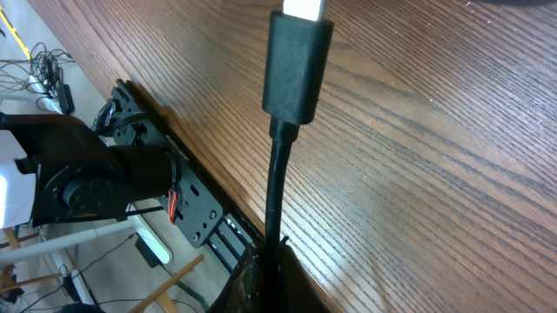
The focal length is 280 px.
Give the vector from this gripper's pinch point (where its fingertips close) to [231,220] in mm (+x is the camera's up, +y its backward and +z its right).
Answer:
(-37, -214, -49)

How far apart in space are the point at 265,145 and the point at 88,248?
236.6 cm

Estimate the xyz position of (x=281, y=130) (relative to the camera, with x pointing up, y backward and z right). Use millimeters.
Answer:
(7, -84, 2)

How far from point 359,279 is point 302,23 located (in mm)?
252

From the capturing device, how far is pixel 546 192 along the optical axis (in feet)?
0.64

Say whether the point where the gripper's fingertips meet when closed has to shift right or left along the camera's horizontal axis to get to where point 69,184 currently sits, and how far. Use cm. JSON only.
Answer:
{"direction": "left", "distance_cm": 15.8}

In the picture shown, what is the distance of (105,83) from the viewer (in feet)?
1.43

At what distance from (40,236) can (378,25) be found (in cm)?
295.9

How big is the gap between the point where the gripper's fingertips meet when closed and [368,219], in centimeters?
18.2

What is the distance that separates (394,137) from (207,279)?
148.3cm

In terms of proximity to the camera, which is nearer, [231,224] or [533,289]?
[533,289]

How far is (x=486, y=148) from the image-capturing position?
0.21 metres

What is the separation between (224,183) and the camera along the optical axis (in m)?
0.33

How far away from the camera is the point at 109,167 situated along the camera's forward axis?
23.8cm

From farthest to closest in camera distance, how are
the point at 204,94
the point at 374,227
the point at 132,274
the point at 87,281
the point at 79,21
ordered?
the point at 87,281 → the point at 132,274 → the point at 79,21 → the point at 204,94 → the point at 374,227

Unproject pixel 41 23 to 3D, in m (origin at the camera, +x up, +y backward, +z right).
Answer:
(1.048, -2.219, -1.860)

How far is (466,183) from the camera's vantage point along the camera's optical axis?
21.6 centimetres

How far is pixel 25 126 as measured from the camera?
216 millimetres

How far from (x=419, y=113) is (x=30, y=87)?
313.5 cm

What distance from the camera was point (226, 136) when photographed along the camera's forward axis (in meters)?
0.33

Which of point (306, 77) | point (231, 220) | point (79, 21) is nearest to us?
point (306, 77)

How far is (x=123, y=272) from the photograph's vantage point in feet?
6.18

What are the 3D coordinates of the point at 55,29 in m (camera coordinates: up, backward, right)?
(0.226, -0.500, -0.395)

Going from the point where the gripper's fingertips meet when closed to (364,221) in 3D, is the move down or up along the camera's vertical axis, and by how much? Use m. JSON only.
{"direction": "down", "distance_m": 0.025}

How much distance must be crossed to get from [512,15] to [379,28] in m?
0.09

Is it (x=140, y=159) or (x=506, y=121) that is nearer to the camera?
(x=506, y=121)

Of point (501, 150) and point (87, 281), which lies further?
point (87, 281)
